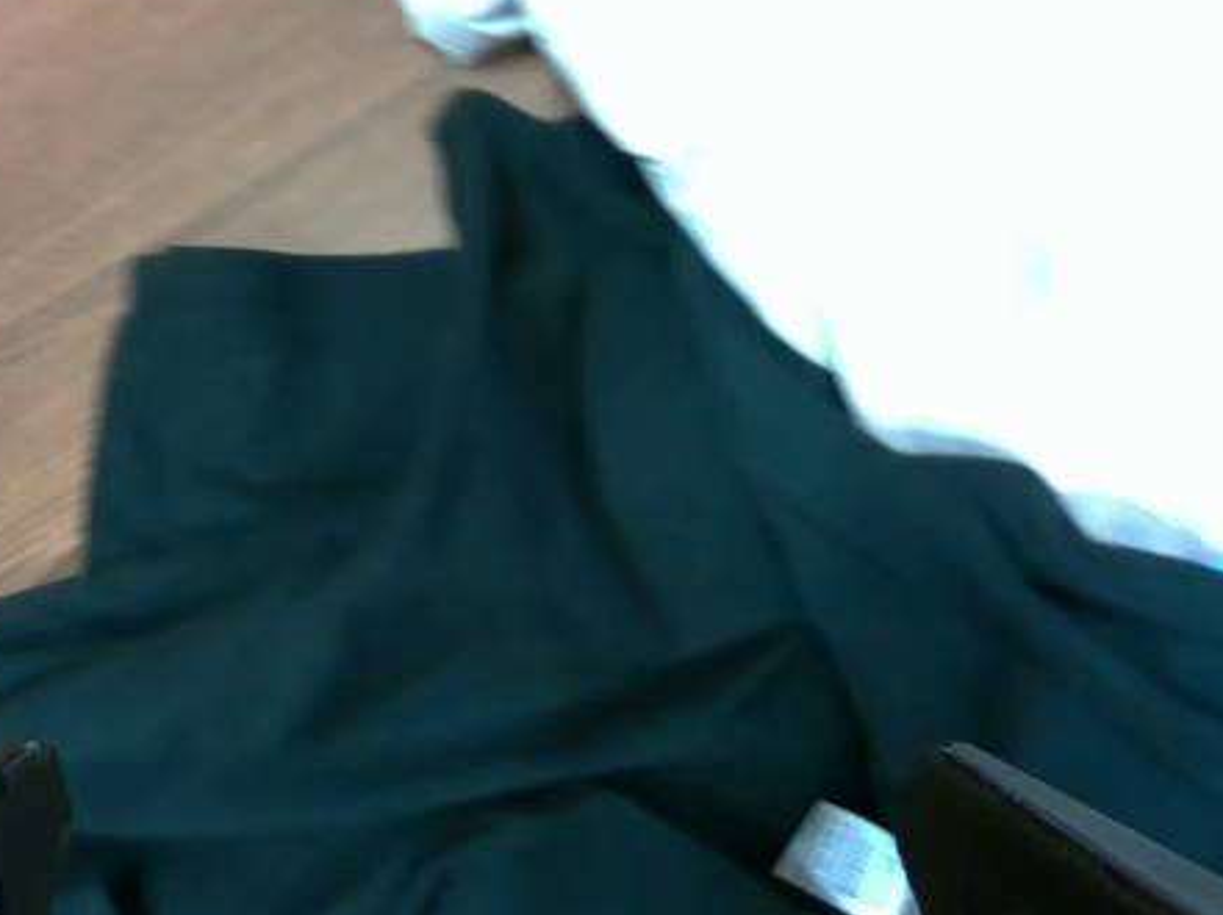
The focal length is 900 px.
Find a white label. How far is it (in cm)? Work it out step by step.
Location: (838, 863)
Endpoints: (833, 903), (876, 826)
Span in the image = √((876 − 833)² + (903 − 826)²) = 88 px
Real span ≈ 2.5 cm
Depth = focal length × real span / span in the image = 900 × 2.5 / 88 = 25.6 cm
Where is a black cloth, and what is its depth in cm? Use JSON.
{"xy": [525, 605], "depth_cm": 29.3}
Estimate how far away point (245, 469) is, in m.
0.331
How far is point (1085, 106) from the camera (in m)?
0.219
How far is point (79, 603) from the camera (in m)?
0.332
